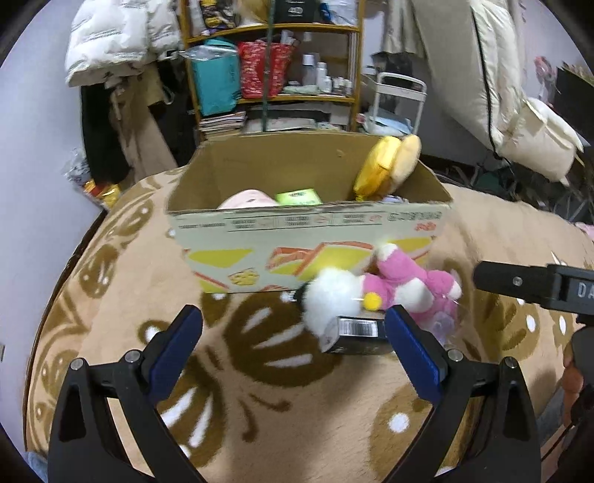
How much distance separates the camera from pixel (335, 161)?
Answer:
11.1 in
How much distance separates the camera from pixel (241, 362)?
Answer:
7.5 in
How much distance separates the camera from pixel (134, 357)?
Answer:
2.4 in
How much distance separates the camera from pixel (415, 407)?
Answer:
6.0 in
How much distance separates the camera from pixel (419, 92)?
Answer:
23.4 in
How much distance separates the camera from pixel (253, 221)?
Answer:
6.2 in
